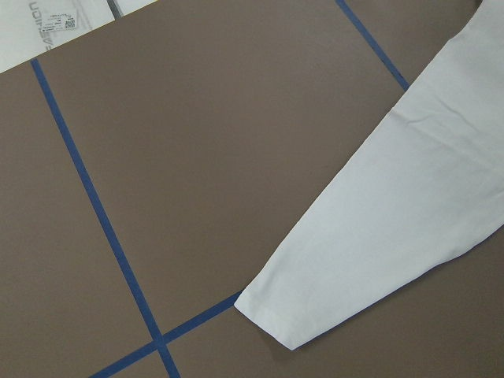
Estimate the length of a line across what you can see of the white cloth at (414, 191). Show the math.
Physical size ≈ 16.6 cm
Edge pixels: (361, 147), (476, 243)
Size in pixels = sqrt((476 - 361)^2 + (243 - 147)^2) = 150 px
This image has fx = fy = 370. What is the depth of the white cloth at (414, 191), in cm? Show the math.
Depth = focal length * physical size / size in pixels = 370 * 16.6 / 150 = 40.9 cm
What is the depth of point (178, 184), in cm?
43.2
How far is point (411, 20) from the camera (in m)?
0.49
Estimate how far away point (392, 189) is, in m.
0.42
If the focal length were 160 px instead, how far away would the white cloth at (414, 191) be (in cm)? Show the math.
Depth = focal length * physical size / size in pixels = 160 * 16.6 / 150 = 17.7 cm
